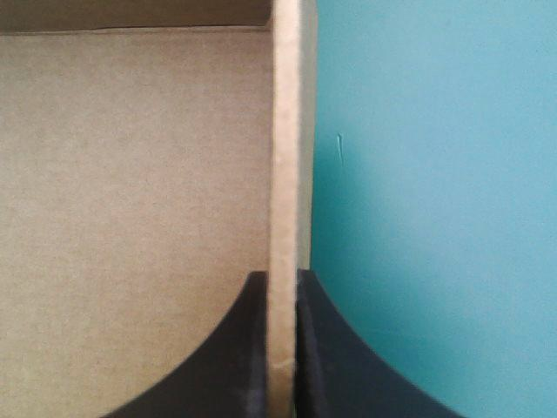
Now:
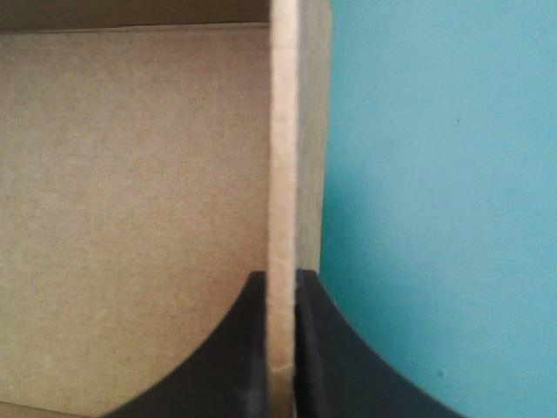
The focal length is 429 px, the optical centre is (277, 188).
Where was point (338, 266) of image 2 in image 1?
hidden
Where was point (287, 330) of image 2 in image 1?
moved
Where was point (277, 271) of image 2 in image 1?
moved
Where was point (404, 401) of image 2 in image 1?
on the gripper
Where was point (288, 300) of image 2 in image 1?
moved
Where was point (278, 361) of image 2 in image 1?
moved
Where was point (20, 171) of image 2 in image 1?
out of view
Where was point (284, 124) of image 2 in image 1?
moved
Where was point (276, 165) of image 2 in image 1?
moved
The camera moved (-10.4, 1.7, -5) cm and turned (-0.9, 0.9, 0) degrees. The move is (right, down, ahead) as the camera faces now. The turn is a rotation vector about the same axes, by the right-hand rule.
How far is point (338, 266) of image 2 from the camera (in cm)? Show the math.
Same point in image 1: hidden, so can't triangulate
Estimated depth ≈ 31.1 cm
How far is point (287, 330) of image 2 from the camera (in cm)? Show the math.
Same point in image 1: it moved, so can't triangulate
Estimated depth ≈ 8.6 cm
